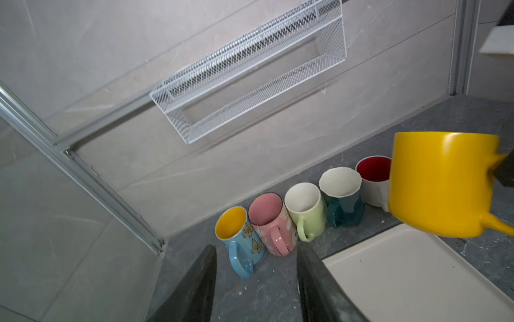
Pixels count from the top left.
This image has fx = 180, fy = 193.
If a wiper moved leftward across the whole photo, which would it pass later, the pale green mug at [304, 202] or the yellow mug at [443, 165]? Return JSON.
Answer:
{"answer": "the pale green mug"}
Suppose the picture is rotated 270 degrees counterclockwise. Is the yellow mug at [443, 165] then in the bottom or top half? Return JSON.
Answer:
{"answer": "bottom"}
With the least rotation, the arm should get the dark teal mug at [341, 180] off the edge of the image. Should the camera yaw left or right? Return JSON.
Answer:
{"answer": "left"}
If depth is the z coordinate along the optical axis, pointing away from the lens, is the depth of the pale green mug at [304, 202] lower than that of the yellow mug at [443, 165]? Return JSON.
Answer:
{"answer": "no"}
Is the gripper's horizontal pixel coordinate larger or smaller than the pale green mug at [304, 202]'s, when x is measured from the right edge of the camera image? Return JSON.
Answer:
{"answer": "larger"}
